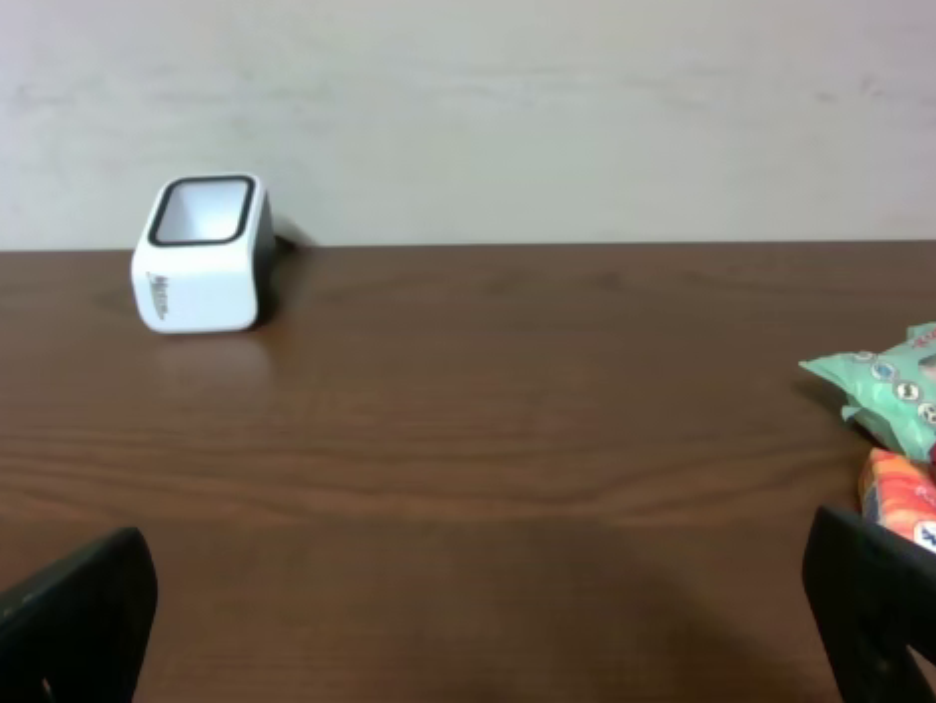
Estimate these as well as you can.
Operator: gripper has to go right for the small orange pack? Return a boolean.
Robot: true
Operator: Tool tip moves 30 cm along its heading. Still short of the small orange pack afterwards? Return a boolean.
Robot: false
